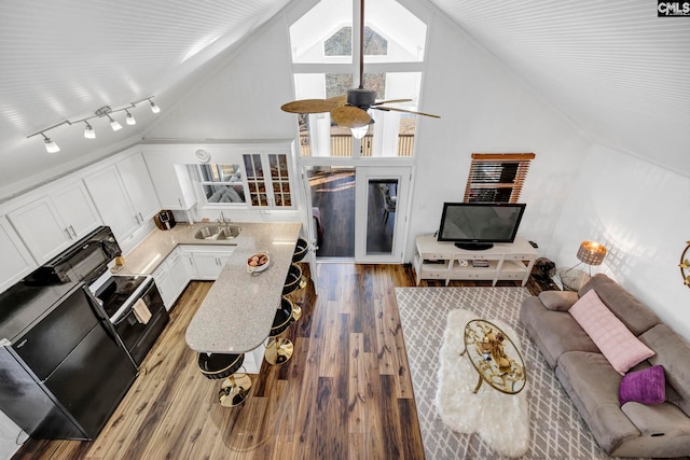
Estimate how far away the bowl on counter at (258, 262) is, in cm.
354.3
